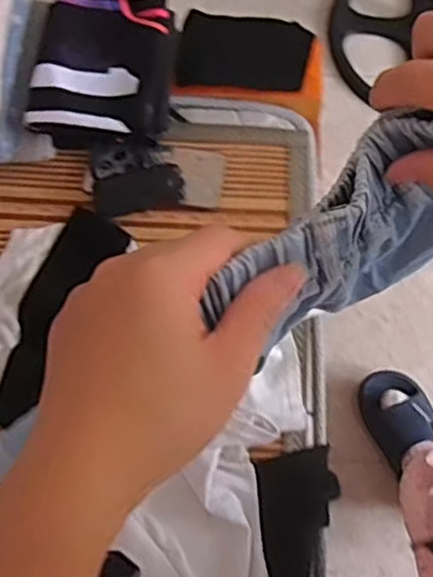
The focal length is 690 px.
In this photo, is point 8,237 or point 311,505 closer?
point 311,505

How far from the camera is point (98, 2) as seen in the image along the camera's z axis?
89.6 cm

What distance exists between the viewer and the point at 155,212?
0.87m

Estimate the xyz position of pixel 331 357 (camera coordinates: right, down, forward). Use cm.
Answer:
(21.8, 12.7, 131.1)

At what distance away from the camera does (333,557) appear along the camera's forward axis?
3.968 feet

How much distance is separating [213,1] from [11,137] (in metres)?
0.83

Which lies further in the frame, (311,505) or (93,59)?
(93,59)

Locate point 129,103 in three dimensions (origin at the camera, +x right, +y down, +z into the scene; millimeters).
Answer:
(-107, -230, 850)

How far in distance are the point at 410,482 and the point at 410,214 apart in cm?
86.0

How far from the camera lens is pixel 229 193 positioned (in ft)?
2.85

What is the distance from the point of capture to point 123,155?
88.2 centimetres

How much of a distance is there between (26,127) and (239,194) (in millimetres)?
274

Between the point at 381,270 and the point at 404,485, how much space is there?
2.692ft

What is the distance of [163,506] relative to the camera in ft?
2.55

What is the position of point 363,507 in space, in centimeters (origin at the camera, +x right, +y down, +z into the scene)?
(25.8, 37.6, 123.5)

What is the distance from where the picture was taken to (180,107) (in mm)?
916

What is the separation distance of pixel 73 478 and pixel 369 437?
1.10m

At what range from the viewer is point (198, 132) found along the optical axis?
90.3cm

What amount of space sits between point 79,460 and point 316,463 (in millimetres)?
600

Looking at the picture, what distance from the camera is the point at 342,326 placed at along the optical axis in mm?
1321
